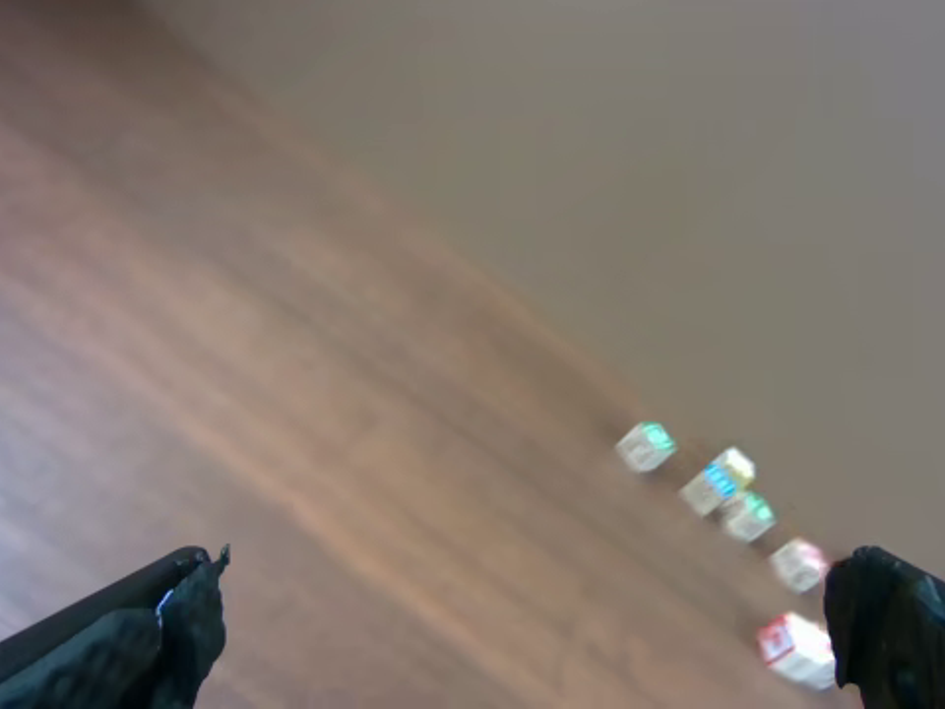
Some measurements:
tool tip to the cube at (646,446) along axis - 37.1cm.
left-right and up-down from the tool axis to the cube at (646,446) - Right: 8.9cm, down: 22.7cm.
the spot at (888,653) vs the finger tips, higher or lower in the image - Lower.
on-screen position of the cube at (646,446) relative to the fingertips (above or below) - Above.
